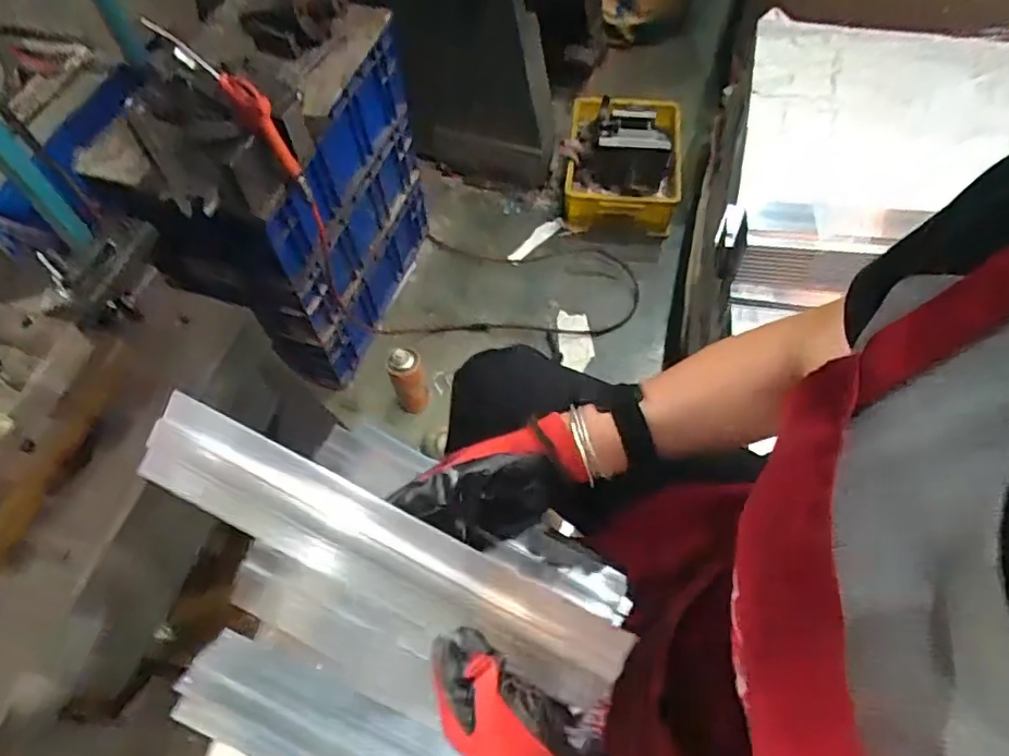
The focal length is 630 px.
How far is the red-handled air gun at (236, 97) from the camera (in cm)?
81.7
